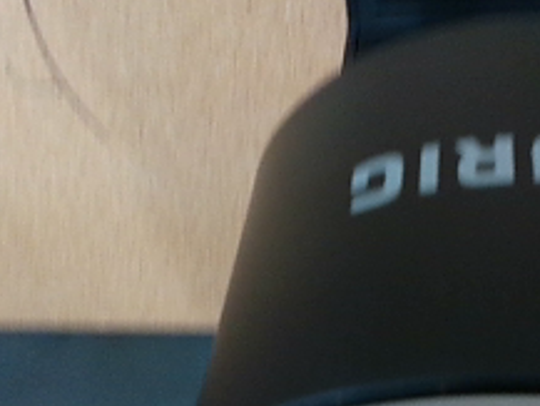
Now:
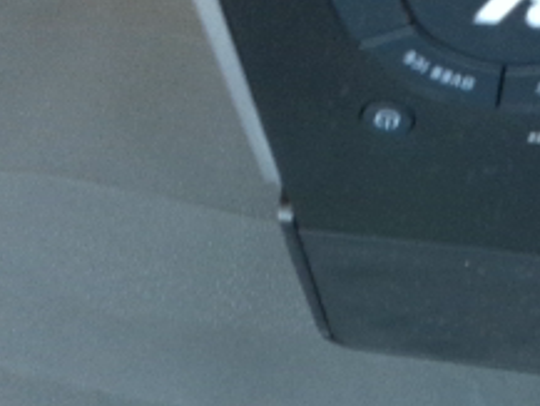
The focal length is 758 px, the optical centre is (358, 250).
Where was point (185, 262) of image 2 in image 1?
out of view
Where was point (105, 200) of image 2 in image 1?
out of view
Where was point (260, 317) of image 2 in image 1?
out of view
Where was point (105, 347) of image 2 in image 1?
out of view
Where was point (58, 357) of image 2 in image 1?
out of view
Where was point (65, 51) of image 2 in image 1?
out of view
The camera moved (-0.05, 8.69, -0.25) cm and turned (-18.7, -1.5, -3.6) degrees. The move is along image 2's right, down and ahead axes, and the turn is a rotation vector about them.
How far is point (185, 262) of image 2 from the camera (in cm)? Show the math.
In image 1: out of view, so can't triangulate
Depth ≈ 47.8 cm
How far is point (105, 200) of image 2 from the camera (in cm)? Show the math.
In image 1: out of view, so can't triangulate
Depth ≈ 49.5 cm
